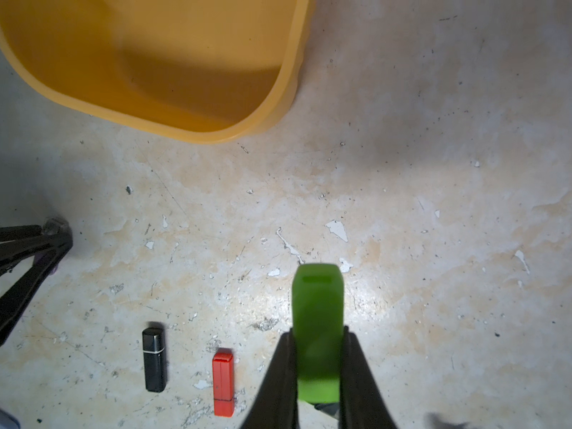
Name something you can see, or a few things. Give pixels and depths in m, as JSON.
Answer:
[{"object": "green usb flash drive", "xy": [317, 315], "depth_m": 0.074}, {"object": "tabletop", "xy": [445, 185], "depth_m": 0.170}, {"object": "yellow storage box", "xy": [260, 118], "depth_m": 0.121}]

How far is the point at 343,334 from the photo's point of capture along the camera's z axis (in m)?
0.077

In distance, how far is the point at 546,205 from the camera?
0.523 ft

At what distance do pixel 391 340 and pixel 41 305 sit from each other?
323 mm

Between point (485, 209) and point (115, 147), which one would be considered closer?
point (485, 209)

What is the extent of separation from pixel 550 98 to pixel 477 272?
12.7 cm

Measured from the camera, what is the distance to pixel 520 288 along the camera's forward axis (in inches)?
6.75

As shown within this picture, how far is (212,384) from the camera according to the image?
0.768 ft

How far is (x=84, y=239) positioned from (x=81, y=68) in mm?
132

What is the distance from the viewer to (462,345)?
0.612 ft

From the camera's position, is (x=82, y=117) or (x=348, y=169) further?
(x=82, y=117)

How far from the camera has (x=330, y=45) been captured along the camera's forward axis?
17.0 cm

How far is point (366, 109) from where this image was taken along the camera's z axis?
172 mm

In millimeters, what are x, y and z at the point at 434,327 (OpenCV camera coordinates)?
(124, 88, 188)

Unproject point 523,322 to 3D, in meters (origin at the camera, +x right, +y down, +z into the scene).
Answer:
(0.192, 0.081, 0.175)

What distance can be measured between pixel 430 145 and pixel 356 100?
0.063 metres

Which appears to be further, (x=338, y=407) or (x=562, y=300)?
(x=562, y=300)

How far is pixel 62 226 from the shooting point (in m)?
0.232
